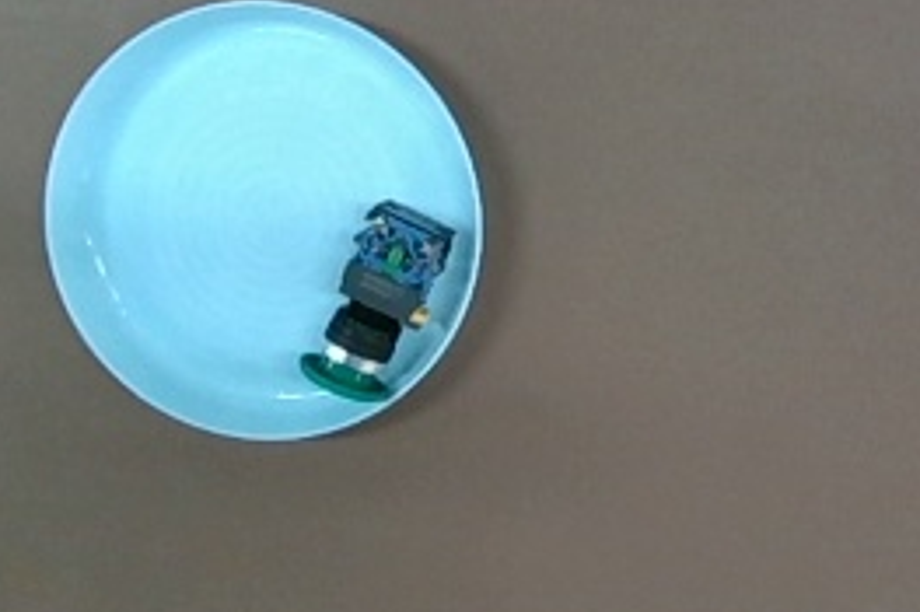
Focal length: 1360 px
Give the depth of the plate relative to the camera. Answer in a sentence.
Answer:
Looking through the camera, the plate is about 0.58 meters away.
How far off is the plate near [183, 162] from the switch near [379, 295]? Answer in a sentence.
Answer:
The plate lies at a distance from the switch of about 0.11 meters.
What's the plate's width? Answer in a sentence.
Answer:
The real-world width of the plate is close to 0.19 meters.
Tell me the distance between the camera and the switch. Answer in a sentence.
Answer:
From the viewpoint of this photo, the switch is 0.54 meters away.
